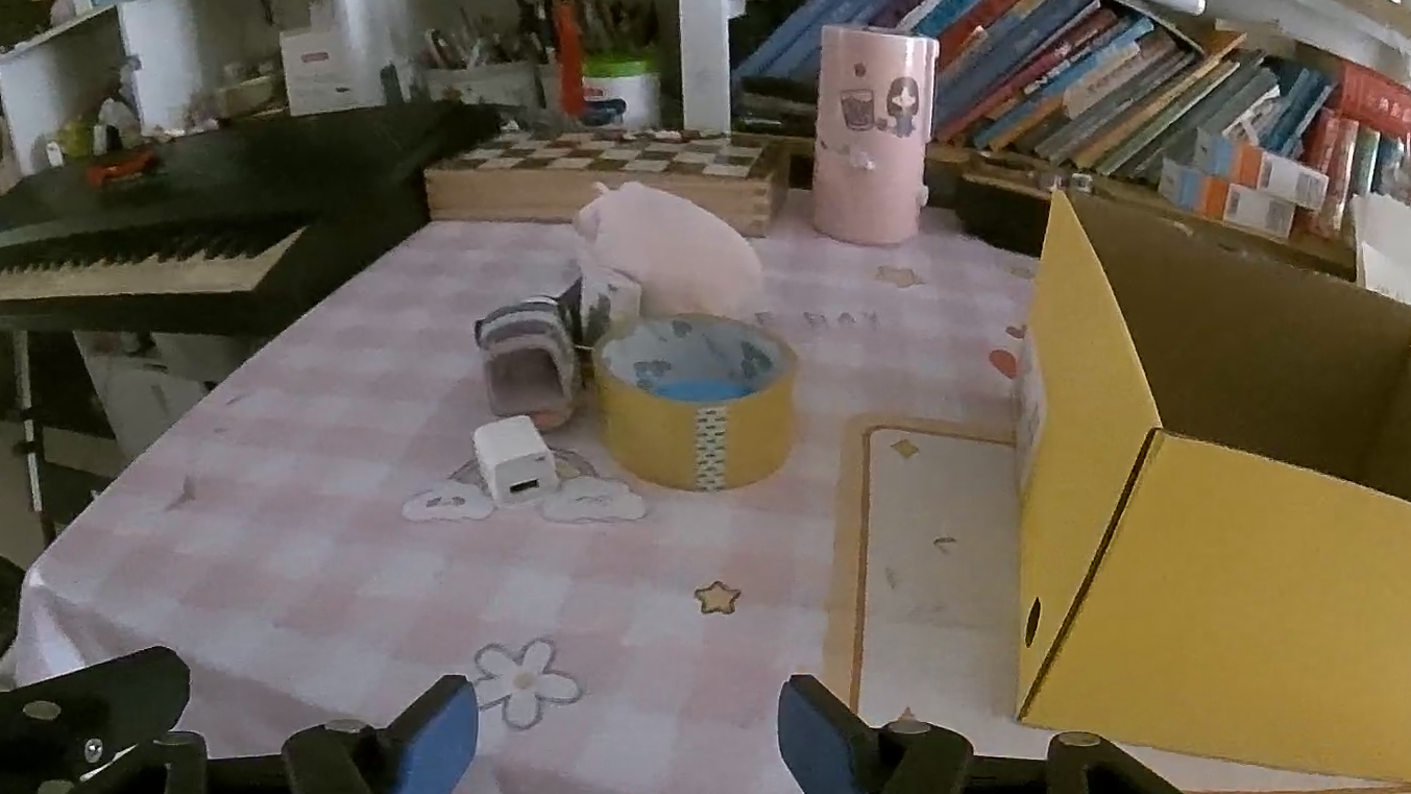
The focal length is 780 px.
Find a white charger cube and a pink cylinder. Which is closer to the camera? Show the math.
White charger cube: pixel (518, 460), depth ≈ 31.7 cm
Pink cylinder: pixel (872, 129), depth ≈ 48.9 cm
Compare the depths: 31.7 < 48.9
Answer: white charger cube
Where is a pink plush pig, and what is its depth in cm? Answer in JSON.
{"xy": [668, 240], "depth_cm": 38.0}
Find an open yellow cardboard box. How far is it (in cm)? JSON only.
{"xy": [1247, 500], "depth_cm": 14.9}
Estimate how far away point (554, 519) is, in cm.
32.1
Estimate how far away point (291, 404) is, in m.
0.408
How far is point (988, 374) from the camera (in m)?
0.399
